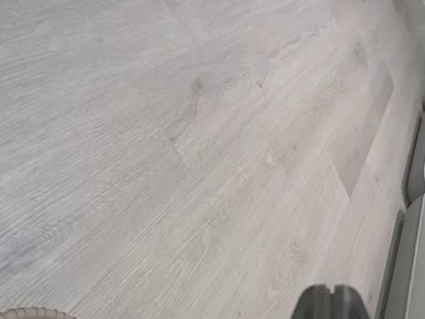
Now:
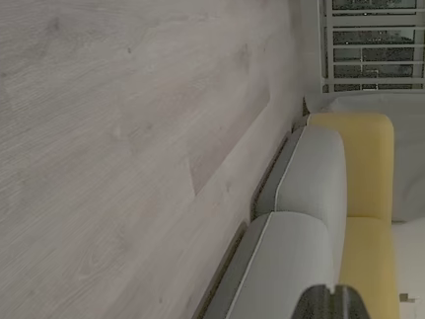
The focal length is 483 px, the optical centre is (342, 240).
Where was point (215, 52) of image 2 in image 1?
[333, 60]
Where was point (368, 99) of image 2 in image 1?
out of view
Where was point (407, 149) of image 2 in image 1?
out of view
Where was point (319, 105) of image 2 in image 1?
out of view
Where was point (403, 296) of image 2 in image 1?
out of view
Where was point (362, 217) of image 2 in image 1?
out of view
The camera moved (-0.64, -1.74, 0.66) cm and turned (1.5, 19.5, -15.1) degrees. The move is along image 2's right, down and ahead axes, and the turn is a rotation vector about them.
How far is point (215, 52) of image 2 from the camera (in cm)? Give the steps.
In image 1: (333, 60)
Lens distortion: small
Corrected for the turn = (333, 60) rotated by (-1.5, -19.5, 15.1) degrees = (213, 48)
Disparity in y = 48 − 52 = -4 px, too small to triangulate
Depth by eye ≈ 161.0 cm
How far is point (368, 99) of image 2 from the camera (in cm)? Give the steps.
In image 1: out of view, so can't triangulate
Depth by eye ≈ 375.4 cm
